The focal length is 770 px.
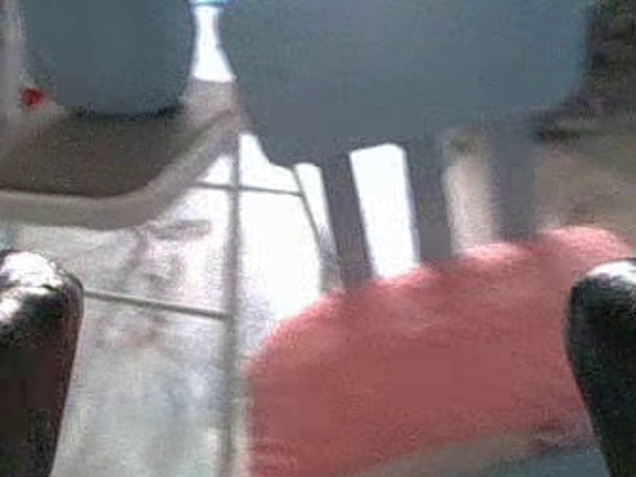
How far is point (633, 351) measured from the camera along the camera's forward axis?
0.289 ft

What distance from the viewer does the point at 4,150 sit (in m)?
1.00

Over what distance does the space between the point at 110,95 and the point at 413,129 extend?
0.47m

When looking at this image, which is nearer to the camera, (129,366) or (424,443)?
(424,443)

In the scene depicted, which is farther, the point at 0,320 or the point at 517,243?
the point at 517,243

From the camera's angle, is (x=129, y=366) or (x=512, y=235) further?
(x=129, y=366)

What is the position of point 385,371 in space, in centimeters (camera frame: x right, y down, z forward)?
(5.5, 11.1, 64.4)

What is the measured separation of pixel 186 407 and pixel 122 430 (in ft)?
0.32

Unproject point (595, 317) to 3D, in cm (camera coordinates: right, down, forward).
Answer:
(3.5, 1.0, 9.9)

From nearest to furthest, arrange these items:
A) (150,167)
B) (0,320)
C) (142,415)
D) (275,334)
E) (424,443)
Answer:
(0,320)
(424,443)
(275,334)
(150,167)
(142,415)

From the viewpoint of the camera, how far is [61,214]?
2.871 ft

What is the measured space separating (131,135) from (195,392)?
398 mm

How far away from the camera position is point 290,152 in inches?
29.29

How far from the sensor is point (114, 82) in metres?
1.02

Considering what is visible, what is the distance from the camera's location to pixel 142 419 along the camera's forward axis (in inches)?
43.58

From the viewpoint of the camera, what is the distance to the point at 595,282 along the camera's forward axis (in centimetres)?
10.1

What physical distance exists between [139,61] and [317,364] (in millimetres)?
528

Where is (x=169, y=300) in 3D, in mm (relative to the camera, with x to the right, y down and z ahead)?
(-257, 106, 1318)

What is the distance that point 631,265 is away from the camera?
4.05 inches

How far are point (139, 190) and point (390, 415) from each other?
0.41 meters

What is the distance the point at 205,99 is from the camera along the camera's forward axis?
3.422ft

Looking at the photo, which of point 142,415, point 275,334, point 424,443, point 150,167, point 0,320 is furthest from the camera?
point 142,415

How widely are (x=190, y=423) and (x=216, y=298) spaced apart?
27.8cm
